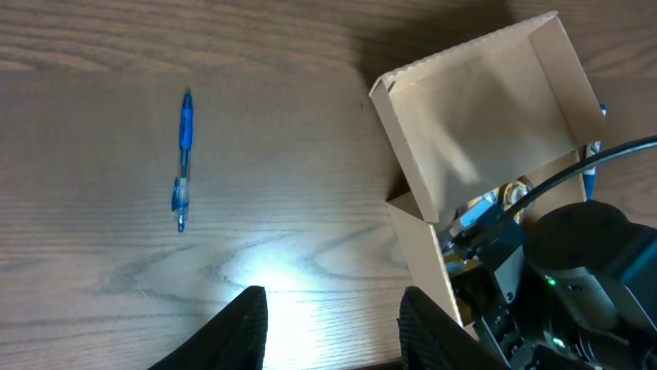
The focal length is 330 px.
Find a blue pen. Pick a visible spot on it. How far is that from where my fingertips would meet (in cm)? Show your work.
Where the fingertips would meet: pixel (327, 303), depth ≈ 9.5 cm
Blue pen: pixel (181, 183), depth ≈ 34.6 cm
Forward = object depth - fingertip depth = 34.6 - 9.5 = 25.1 cm
Right of the fingertips ≈ -15.4 cm
Down from the fingertips ≈ -3.6 cm
Total distance = sqrt(forward^2 + right^2 + down^2) = sqrt(25.1^2 + (-15.4)^2 + (-3.6)^2) = 29.7 cm
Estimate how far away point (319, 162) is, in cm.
38.5
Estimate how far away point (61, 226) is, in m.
0.326
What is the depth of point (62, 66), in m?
0.305
